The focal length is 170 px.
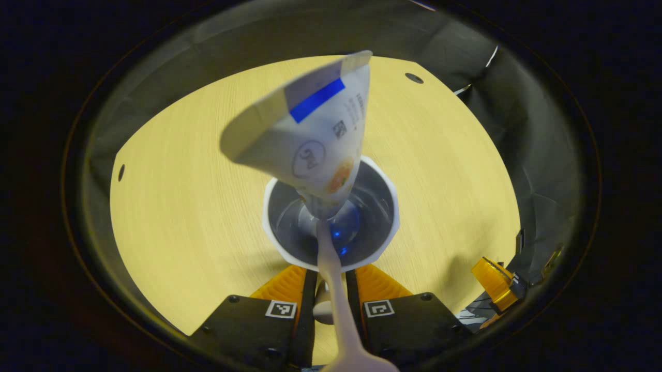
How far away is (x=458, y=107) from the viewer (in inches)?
12.85

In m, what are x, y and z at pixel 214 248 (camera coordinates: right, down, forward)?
(-0.176, 0.102, 0.191)

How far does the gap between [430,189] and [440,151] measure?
105mm

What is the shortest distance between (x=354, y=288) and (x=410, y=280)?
7.06 inches

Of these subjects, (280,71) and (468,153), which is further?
(280,71)

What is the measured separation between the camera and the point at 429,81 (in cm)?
36.1

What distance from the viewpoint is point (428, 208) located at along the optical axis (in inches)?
9.23

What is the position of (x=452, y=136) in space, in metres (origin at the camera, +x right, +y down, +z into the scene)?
(0.278, -0.137, 0.285)

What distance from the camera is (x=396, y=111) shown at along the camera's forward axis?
291mm

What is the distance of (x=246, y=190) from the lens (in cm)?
22.0

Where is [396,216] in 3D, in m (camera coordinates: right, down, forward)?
(0.043, 0.020, 0.101)

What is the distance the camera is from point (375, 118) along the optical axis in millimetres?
279

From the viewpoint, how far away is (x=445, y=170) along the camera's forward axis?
258 mm

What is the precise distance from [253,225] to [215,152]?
164 mm

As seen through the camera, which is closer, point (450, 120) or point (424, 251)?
point (424, 251)

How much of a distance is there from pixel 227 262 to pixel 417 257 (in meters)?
0.286

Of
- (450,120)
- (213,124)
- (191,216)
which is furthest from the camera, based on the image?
(450,120)

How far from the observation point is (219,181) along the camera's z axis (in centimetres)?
22.2

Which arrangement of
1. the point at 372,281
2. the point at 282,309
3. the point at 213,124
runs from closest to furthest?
the point at 282,309 < the point at 372,281 < the point at 213,124

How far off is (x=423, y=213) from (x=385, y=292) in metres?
0.196

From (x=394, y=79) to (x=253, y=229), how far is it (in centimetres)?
51.7

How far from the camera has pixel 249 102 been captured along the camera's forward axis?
0.272 m

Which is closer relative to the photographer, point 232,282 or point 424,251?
point 232,282
